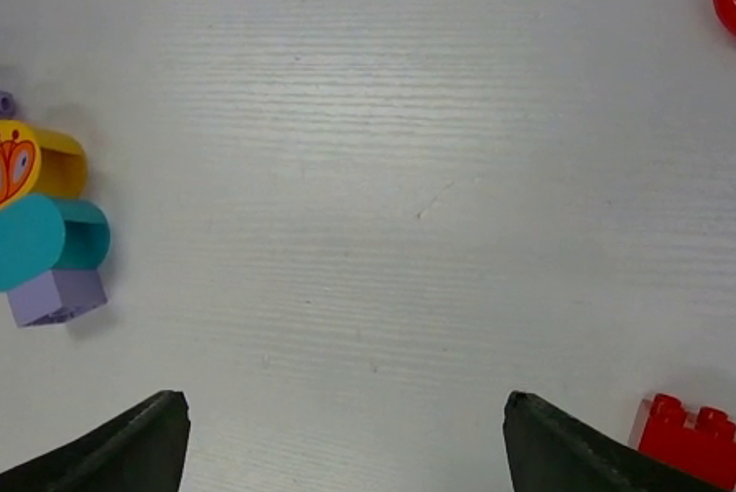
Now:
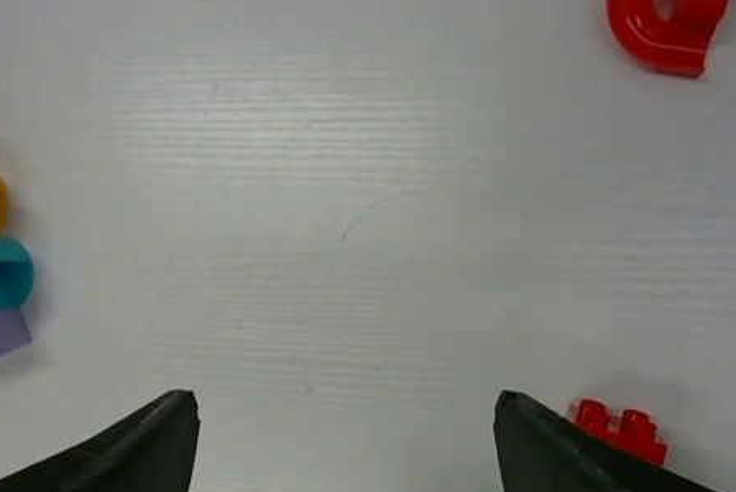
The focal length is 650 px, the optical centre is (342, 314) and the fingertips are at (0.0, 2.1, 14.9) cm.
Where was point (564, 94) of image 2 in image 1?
[657, 76]
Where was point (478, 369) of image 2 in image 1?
[549, 356]
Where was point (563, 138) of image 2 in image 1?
[653, 123]
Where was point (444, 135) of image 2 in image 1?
[527, 116]
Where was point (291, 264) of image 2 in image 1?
[363, 241]
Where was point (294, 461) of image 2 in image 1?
[355, 438]
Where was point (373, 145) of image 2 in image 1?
[453, 124]
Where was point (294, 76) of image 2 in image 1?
[376, 51]
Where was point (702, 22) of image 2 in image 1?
out of view
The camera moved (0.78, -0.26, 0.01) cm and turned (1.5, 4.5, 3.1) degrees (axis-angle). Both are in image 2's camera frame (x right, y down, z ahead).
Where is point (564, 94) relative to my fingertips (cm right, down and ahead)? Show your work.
Match in image 1: (657, 76)
Lens distortion: small, but the point shifts too little to triangulate reliably
Depth by eye: about 24.8 cm
Right of the camera = (x - centre x) * depth / focal length = (564 - 342) * 24.8 / 650 = 8.5 cm
Down from the camera = (y - centre y) * depth / focal length = (94 - 314) * 24.8 / 650 = -8.4 cm
From the fingertips = (right, down, depth) - fingertips = (8.5, -8.4, 24.8) - (0.0, 2.1, 14.9) = (8.5, -10.5, 9.9) cm
If I closed now, would that point be between the fingertips? no
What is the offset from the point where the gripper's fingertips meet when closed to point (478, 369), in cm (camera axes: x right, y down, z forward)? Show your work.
Match in image 1: (549, 356)
Lens distortion: small
With the camera's turn undone = (549, 356) rotated by (-1.5, -4.5, -3.1) degrees = (497, 362)
Parallax in x = 497 - 478 = 19 px
Pixels from centre = 497 - 342 = 155 px
Depth = (focal length * move right - pixels from centre * move ahead) / parallax = (650 * 0.78 - 155 * 0.01) / 19 = (507 - 1.55) / 19 = 505.45 / 19 = 26.6 cm
Right of the camera = (x - centre x) * depth / focal length = (478 - 342) * 26.6 / 650 = 5.6 cm
Down from the camera = (y - centre y) * depth / focal length = (369 - 314) * 26.6 / 650 = 2.3 cm
From the fingertips = (right, down, depth) - fingertips = (5.6, 2.3, 26.6) - (0.0, 2.1, 14.9) = (5.6, 0.2, 11.7) cm
If I closed now, would that point be between the fingertips? no
